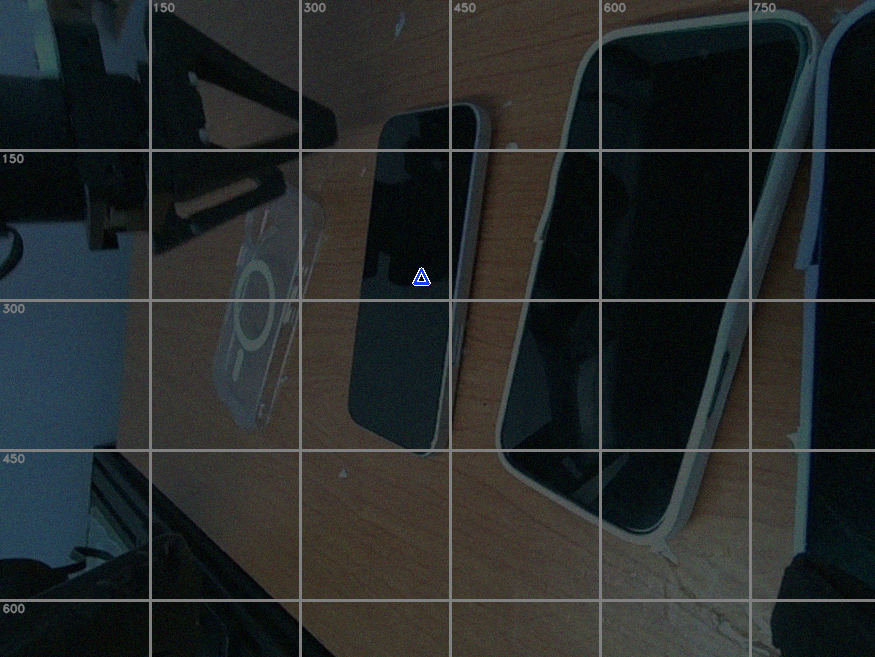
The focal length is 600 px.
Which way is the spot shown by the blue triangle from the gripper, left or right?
left
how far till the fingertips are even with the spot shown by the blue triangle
176mm
